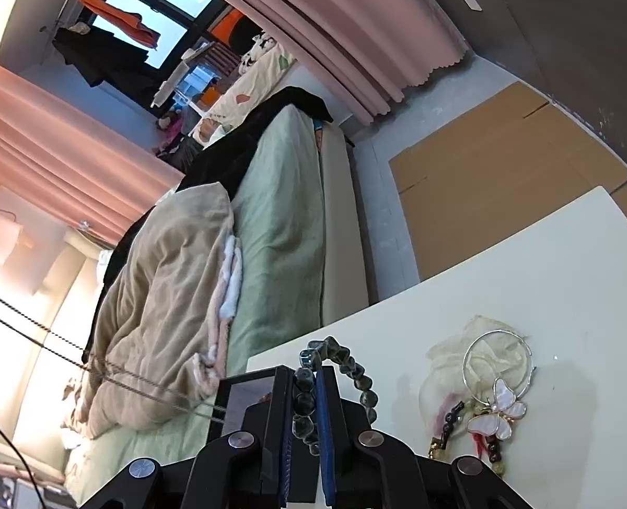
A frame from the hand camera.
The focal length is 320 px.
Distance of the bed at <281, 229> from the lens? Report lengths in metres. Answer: Relative to the camera, the bed at <281, 229> sits at a depth of 0.651 metres.
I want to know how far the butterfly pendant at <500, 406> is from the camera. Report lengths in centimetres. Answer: In this image, the depth of the butterfly pendant at <500, 406> is roughly 15.8 centimetres.
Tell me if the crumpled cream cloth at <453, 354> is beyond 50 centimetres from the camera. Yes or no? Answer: no
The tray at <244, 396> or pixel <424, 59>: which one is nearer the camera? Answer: Of the tray at <244, 396> and pixel <424, 59>, the shallower in depth is the tray at <244, 396>.
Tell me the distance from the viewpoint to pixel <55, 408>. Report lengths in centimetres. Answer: In camera coordinates, pixel <55, 408> has a depth of 130.1 centimetres.
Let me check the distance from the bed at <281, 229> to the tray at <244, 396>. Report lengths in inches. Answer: From the bed at <281, 229> to the tray at <244, 396> it is 15.5 inches.
